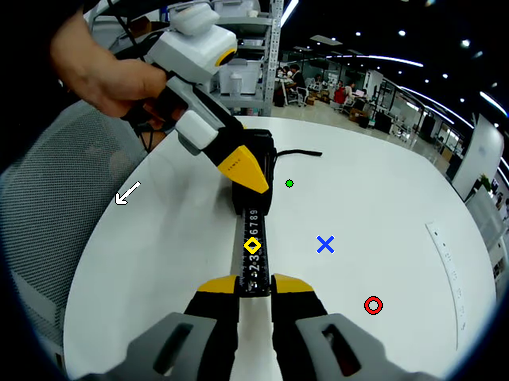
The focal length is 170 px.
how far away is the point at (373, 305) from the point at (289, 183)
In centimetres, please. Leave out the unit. 20.6
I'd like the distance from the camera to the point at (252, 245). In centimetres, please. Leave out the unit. 13.6
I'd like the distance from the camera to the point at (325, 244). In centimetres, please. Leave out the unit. 17.6
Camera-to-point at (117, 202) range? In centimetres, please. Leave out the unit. 19.4
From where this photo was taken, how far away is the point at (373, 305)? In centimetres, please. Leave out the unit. 11.7
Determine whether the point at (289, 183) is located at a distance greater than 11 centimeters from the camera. Yes
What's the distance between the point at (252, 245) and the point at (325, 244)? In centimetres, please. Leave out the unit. 9.2
